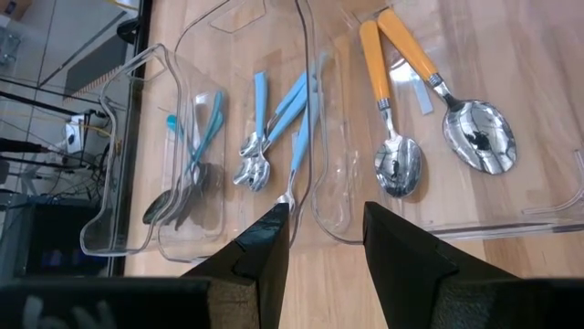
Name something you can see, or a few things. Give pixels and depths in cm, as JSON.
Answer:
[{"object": "bins", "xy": [137, 109], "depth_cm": 59.1}]

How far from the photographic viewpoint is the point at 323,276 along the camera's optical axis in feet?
0.981

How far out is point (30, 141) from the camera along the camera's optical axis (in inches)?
118.74

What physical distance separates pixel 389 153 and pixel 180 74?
0.880 feet

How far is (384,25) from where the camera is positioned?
0.299m

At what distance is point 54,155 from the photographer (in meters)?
2.937

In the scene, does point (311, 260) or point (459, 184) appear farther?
point (311, 260)

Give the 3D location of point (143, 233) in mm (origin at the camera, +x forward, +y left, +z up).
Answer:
(500, 256, -113)

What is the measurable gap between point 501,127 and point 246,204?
278 mm

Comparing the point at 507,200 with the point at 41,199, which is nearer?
the point at 507,200

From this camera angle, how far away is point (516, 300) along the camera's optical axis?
0.129ft

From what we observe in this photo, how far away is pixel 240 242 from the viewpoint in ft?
0.238

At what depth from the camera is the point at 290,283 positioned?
0.320 m

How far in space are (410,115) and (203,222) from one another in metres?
0.301

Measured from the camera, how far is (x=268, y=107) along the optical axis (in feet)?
1.261

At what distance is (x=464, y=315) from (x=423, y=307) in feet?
0.045

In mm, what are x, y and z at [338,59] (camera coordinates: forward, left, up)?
(336, -50, 122)

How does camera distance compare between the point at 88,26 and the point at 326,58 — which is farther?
the point at 88,26
